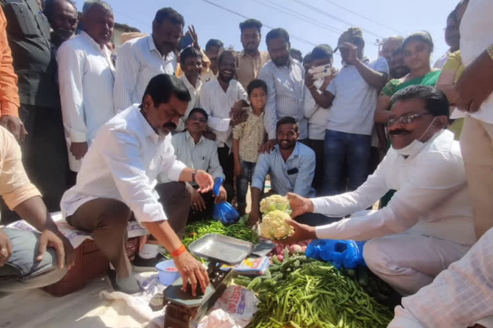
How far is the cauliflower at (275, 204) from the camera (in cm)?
299.4
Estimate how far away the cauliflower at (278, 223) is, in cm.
262.3
